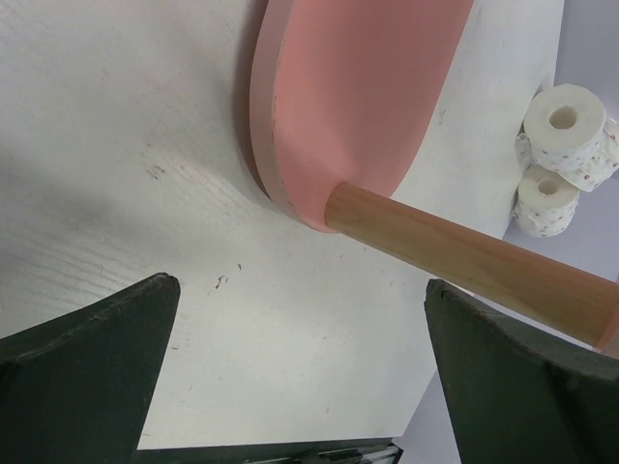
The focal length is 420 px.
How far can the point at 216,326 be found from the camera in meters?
0.260

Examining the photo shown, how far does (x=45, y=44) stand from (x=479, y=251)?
0.195 metres

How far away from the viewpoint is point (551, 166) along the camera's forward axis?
71.9 cm

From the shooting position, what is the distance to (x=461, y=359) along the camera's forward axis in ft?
0.366

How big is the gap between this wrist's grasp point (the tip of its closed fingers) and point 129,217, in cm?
8.8

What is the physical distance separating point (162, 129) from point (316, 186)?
0.091 metres

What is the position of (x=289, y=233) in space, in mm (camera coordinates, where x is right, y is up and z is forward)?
(-13, -1, 285)

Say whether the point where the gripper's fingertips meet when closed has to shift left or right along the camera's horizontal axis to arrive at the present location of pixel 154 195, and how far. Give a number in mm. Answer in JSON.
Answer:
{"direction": "left", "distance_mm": 67}

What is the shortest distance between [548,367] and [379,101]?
219 mm

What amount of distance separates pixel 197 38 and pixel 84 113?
5.8 cm

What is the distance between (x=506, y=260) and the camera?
0.639ft

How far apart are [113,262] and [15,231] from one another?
4.3cm

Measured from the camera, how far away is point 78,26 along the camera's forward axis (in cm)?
14.4

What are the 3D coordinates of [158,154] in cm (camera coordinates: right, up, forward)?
(-6.7, 3.4, 18.5)

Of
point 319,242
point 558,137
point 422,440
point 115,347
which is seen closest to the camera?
point 115,347

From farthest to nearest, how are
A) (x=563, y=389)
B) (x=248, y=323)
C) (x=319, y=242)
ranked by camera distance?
1. (x=319, y=242)
2. (x=248, y=323)
3. (x=563, y=389)

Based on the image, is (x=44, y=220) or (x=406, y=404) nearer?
(x=44, y=220)

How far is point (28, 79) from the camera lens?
0.138m

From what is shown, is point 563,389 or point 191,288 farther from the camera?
point 191,288

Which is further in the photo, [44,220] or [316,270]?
[316,270]

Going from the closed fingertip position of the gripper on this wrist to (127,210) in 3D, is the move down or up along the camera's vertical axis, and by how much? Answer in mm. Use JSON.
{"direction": "up", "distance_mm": 28}

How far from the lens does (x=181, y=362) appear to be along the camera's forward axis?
0.809ft

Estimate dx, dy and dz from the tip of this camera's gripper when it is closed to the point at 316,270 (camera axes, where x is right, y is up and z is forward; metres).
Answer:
(0.009, -0.011, 0.181)

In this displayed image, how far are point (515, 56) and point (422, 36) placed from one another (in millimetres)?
327

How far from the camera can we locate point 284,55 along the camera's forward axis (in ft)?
0.611

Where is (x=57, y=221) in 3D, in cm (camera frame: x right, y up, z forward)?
(-9.7, 0.4, 16.2)

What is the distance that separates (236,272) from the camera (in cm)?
25.7
